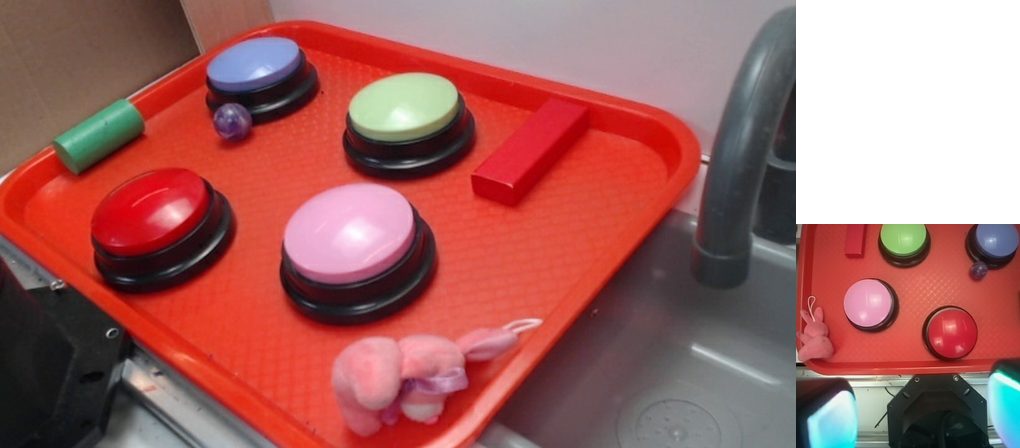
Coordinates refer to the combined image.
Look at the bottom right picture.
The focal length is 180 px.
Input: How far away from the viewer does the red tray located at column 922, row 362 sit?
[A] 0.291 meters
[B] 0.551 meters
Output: A
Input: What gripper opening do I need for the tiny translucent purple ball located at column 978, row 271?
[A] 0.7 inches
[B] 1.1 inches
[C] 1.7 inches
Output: B
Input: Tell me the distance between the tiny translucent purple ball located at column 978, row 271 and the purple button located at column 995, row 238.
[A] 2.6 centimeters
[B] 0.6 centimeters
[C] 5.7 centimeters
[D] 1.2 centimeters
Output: C
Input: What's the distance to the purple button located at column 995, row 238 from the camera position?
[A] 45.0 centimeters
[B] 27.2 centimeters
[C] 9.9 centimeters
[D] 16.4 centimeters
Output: B
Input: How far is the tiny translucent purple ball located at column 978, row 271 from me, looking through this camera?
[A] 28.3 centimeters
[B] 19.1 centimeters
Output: A
